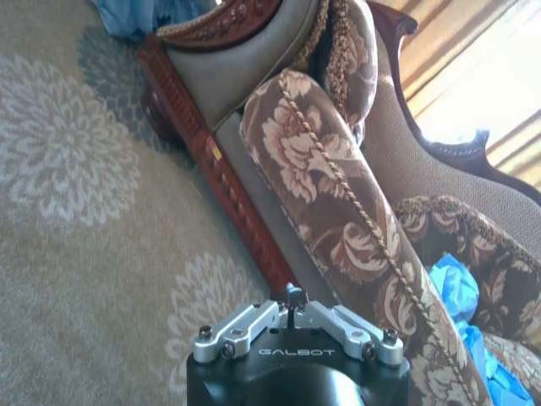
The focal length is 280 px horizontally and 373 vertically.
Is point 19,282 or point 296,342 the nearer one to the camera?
point 296,342

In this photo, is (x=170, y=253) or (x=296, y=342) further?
(x=170, y=253)

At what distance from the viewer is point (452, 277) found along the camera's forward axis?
3.500 ft

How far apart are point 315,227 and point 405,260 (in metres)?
0.24

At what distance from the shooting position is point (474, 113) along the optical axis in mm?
1855

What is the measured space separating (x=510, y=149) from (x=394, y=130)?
1065mm

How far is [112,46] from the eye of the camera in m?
0.85

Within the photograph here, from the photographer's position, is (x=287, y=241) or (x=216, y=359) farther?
(x=287, y=241)

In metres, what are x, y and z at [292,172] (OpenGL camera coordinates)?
(0.044, 0.061, -0.675)

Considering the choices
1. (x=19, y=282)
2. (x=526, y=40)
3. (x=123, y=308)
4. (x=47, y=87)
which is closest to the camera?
(x=19, y=282)

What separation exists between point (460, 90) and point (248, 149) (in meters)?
1.81

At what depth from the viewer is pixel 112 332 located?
1.654ft

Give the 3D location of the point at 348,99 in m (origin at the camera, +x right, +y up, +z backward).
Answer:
(0.207, 0.223, -0.772)

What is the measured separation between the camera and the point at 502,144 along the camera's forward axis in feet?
6.07

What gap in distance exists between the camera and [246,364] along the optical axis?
0.12 meters

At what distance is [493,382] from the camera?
0.95 metres

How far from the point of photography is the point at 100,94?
724 millimetres

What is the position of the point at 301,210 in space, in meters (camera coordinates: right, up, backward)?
(0.066, -0.009, -0.690)

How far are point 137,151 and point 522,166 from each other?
7.630 ft

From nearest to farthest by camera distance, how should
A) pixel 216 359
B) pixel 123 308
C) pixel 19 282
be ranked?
pixel 216 359, pixel 19 282, pixel 123 308

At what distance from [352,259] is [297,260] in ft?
0.58

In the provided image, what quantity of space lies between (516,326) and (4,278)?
1.82 metres

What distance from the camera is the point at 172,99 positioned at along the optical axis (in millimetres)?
769
